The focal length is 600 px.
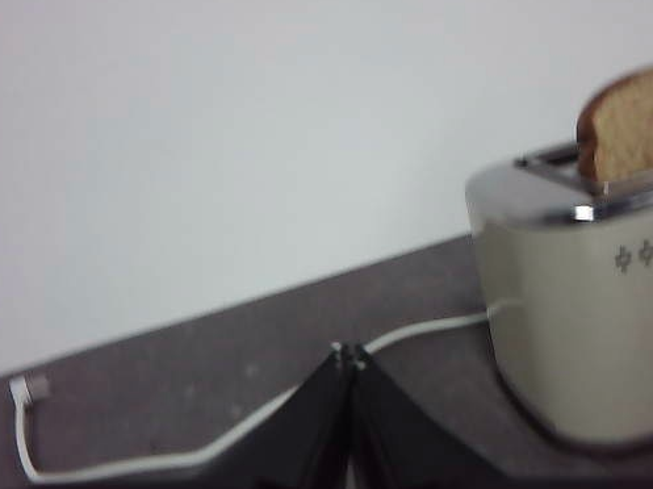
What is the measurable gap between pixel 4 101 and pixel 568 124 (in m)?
0.713

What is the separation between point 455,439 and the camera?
8.8 cm

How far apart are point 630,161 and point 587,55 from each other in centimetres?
51.4

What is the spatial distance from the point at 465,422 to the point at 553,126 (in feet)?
1.709

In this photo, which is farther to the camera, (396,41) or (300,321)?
(396,41)

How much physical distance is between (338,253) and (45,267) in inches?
14.43

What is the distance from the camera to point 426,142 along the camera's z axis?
0.799 meters

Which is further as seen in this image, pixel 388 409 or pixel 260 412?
pixel 260 412

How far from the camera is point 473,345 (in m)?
0.555

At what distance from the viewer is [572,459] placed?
390mm

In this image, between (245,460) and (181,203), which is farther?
(181,203)

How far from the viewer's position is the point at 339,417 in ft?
0.355

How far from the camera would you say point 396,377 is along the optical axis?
0.538m

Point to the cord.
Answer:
[201, 458]

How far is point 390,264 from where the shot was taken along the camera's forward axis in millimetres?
787

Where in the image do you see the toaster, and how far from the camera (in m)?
(622,309), 0.334 m

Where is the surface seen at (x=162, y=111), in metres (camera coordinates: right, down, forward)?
(-0.195, -0.159, 0.720)

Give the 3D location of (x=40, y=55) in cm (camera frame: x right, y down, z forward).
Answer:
(-31.8, -21.0, 68.1)

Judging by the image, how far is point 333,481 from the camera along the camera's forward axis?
106mm
